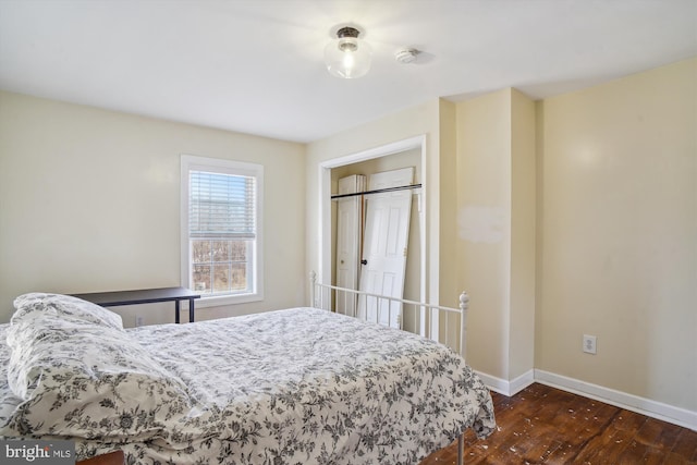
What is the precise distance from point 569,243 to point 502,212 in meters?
0.60

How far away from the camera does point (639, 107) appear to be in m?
2.52

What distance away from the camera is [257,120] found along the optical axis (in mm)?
3506

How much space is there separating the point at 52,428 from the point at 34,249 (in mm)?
2683

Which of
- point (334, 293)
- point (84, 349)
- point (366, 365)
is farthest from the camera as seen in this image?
point (334, 293)

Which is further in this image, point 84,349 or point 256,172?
point 256,172

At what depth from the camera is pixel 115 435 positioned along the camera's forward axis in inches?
37.6

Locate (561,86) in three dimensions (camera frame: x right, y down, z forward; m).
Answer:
(1.62, -1.11, 2.74)

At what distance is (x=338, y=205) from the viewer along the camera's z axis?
474 cm

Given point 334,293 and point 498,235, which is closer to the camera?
point 498,235

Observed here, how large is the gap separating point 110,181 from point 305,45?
224cm

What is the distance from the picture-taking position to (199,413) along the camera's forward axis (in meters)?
1.13

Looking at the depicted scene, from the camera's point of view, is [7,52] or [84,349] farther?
[7,52]

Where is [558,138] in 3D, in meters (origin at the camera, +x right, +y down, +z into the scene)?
(1.70, -0.76, 2.92)

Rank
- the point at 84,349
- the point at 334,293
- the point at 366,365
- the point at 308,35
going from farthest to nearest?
the point at 334,293 → the point at 308,35 → the point at 366,365 → the point at 84,349

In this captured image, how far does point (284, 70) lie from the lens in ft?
8.01

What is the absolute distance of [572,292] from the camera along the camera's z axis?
285 centimetres

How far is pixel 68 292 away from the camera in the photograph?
2.99 m

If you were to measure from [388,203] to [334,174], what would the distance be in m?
0.96

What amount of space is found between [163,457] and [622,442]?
2.46 meters

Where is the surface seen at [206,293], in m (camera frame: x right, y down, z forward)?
(-1.49, 0.64, 3.77)

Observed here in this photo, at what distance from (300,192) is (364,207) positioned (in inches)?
31.9

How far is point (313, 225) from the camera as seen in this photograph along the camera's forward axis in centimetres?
436
